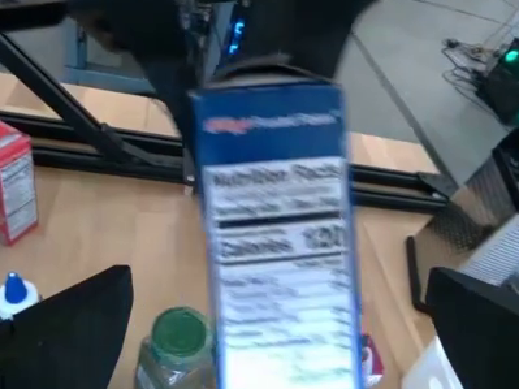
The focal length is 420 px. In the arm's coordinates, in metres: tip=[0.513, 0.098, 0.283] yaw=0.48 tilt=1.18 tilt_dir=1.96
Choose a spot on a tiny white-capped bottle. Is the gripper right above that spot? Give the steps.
Tiny white-capped bottle: at (17, 294)
Going straight down, the gripper lands at: (286, 285)
Gap right in the image: about -0.129 m
Gap up in the image: about 0.105 m (measured parallel to the ground, though from here the point appears below the landing spot)
Image right, in the arm's axes = (cos(yaw), sin(yaw)) = (cos(0.48), sin(0.48)) = (0.887, 0.462)
Image up, in the arm's axes = (-sin(yaw), cos(yaw)) = (-0.462, 0.887)
Move = gap right * image right + gap up * image up = -0.129 * (0.887, 0.462) + 0.105 * (-0.462, 0.887) = (-0.163, 0.034) m
Target = tip + move = (0.513, 0.098) + (-0.163, 0.034) = (0.350, 0.132) m
Distance to move = sqrt((-0.163)^2 + 0.034^2) = 0.167 m
Lined up (within 0.02 m)? 0.167 >= 0.02, so no
